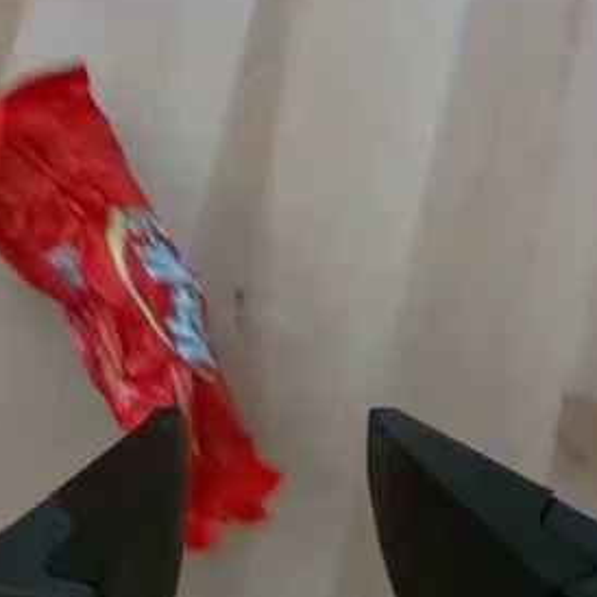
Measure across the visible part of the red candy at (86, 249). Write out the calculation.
Real size ~ 8.9 cm
Opposite edges: (4, 93), (231, 525)
Size in the image = sqrt((231 - 4)**2 + (525 - 93)**2) = 488 px
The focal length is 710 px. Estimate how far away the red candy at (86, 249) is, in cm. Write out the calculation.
Depth = focal length * real size / size in the image = 710 * 8.9 / 488 = 12.9 cm
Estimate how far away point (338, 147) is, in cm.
15.1
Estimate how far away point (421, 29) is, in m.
0.156
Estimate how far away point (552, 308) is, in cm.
16.2
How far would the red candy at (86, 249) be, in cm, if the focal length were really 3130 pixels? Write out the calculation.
Depth = focal length * real size / size in the image = 3130 * 8.9 / 488 = 57.1 cm
